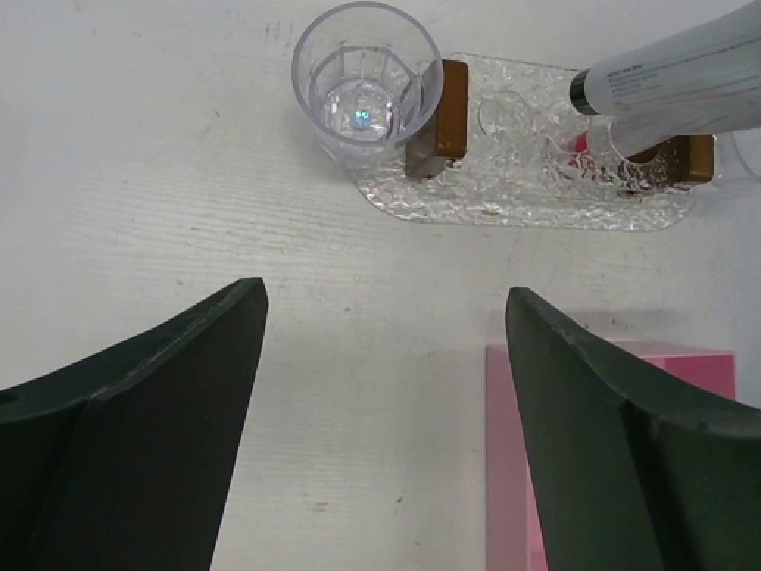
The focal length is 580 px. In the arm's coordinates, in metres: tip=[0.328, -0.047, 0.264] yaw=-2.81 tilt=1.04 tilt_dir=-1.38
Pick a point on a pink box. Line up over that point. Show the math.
Pink box: at (515, 543)
Where the gripper would land: (313, 305)
Offset right in the picture ≈ 0.123 m
Offset up in the picture ≈ -0.144 m
Picture right, in the arm's axes = (cos(yaw), sin(yaw)) = (cos(-2.81), sin(-2.81)) = (-0.946, -0.326)
Picture up, in the arm's axes = (-sin(yaw), cos(yaw)) = (0.326, -0.946)
Move = offset right × picture right + offset up × picture up = 0.123 × (-0.946, -0.326) + (-0.144) × (0.326, -0.946) = (-0.163, 0.096) m
Goal = tip + move = (0.328, -0.047) + (-0.163, 0.096) = (0.165, 0.049) m
Distance to move = √((-0.163)² + 0.096²) = 0.189 m
Lined up to begin with (within 0.02 m)? 0.189 ≥ 0.02, so no
